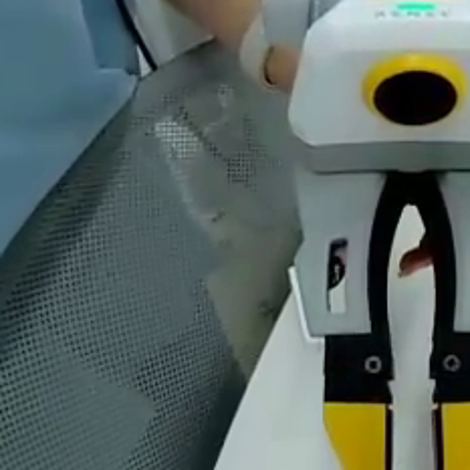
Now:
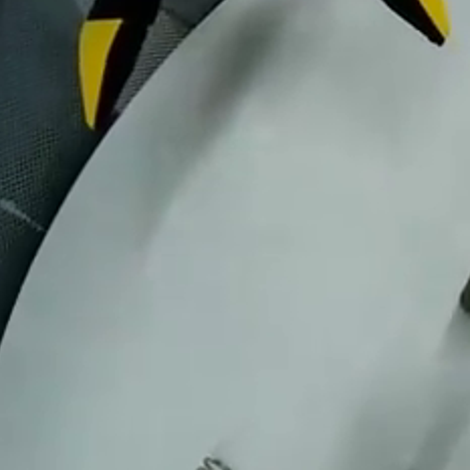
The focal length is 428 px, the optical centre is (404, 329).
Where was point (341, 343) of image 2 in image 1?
out of view
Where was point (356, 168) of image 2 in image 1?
out of view
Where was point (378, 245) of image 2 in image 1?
out of view
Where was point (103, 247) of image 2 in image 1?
[324, 450]
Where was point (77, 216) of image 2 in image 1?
[273, 421]
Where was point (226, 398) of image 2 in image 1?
out of view
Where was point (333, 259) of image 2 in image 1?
out of view
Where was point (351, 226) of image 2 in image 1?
out of view
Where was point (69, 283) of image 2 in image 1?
out of view
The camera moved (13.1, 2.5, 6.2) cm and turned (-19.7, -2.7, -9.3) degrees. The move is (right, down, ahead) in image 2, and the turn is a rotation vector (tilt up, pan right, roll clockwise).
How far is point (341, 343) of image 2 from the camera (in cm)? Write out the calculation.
Same point in image 1: out of view, so can't triangulate
Depth by eye: about 18.6 cm
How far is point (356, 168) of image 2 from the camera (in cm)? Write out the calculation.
Same point in image 1: out of view, so can't triangulate
Depth by eye: about 20.3 cm
